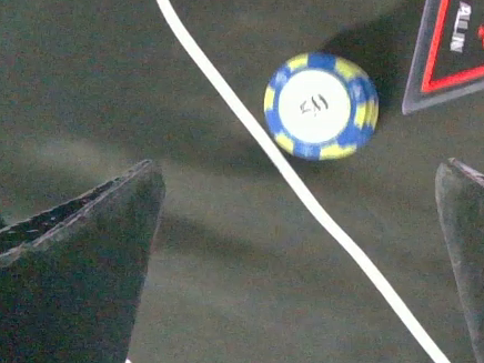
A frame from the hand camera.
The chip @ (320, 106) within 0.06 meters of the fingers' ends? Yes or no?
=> Yes
